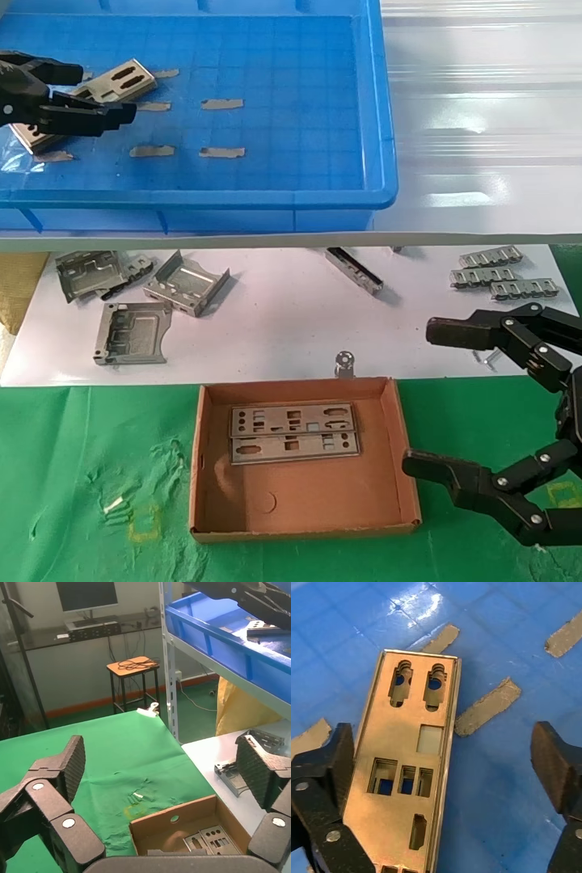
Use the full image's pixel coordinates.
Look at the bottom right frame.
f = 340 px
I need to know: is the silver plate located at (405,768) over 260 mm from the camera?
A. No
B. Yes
A
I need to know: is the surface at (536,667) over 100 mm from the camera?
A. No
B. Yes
B
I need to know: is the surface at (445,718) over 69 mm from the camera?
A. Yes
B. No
A
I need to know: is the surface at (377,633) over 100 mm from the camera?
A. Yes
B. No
A
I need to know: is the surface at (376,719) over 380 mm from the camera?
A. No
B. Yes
A
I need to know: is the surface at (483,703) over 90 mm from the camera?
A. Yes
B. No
A
